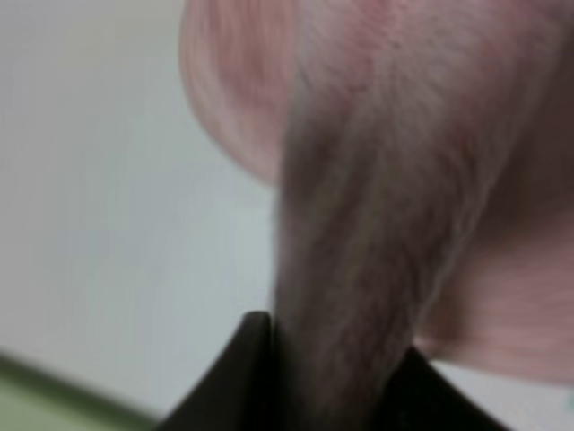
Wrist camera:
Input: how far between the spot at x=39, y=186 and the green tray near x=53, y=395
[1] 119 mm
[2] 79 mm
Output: [1]
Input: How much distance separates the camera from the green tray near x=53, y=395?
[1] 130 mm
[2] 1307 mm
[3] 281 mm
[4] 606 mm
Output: [3]
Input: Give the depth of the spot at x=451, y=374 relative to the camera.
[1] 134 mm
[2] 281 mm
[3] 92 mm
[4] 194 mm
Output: [4]
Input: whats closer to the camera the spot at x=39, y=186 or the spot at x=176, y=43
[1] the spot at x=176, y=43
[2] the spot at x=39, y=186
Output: [1]
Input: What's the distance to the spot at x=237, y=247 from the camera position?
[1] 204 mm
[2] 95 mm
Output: [1]
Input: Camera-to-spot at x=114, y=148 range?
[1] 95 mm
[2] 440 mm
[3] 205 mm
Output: [3]
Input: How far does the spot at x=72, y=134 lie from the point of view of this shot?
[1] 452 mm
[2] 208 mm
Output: [2]
